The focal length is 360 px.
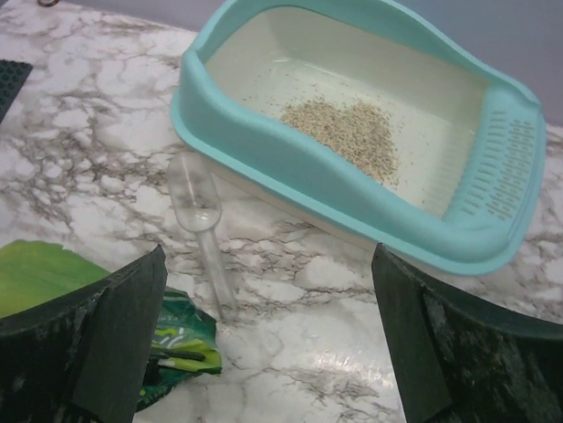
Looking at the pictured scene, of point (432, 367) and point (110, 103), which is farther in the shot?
point (110, 103)

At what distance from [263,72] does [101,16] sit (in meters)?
0.348

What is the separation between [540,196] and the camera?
540 mm

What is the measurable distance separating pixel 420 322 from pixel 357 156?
47.3 cm

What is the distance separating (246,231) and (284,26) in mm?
339

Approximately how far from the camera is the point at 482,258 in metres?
0.383

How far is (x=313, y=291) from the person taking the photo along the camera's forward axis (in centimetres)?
46.3

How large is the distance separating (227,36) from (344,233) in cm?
31.2

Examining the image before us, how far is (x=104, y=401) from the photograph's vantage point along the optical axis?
0.098m

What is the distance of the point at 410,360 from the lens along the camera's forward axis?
0.109 meters

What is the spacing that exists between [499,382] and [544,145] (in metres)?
0.516

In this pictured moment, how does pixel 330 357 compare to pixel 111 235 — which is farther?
pixel 111 235

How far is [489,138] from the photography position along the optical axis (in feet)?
1.523

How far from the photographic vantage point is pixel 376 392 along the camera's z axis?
0.413m

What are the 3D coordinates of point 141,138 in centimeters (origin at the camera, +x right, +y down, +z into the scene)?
(-21.7, -11.4, 55.8)

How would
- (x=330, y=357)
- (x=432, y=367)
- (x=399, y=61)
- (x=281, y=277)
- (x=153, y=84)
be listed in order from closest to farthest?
(x=432, y=367), (x=330, y=357), (x=281, y=277), (x=399, y=61), (x=153, y=84)

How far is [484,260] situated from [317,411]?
250 mm

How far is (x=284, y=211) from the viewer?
0.511m

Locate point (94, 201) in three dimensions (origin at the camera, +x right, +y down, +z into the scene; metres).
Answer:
(-0.265, -0.014, 0.506)

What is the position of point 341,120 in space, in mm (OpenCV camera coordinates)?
(98, -149, 585)

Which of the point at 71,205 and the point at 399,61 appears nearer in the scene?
the point at 71,205

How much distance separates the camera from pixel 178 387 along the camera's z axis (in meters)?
0.406

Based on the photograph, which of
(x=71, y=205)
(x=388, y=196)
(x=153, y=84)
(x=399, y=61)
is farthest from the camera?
(x=153, y=84)
